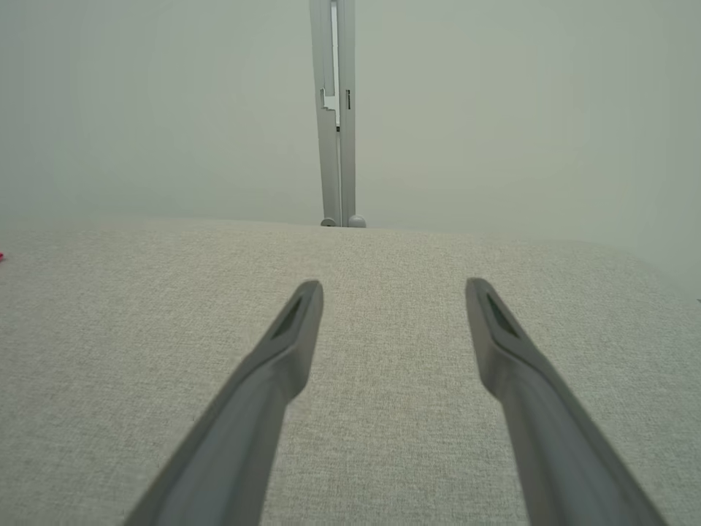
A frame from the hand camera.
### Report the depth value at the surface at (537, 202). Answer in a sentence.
The surface at (537, 202) has a depth from the camera of 717 millimetres.

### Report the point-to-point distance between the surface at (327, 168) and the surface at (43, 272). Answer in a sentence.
The real-world distance between the surface at (327, 168) and the surface at (43, 272) is approximately 487 millimetres.

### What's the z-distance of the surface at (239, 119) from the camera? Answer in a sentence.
The depth of the surface at (239, 119) is 700 millimetres.

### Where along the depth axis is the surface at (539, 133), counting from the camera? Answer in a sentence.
Measured from the camera, the surface at (539, 133) is 657 millimetres away.

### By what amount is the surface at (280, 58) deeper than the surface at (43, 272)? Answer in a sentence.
How much farther the surface at (280, 58) is than the surface at (43, 272) from the camera: 286 millimetres.

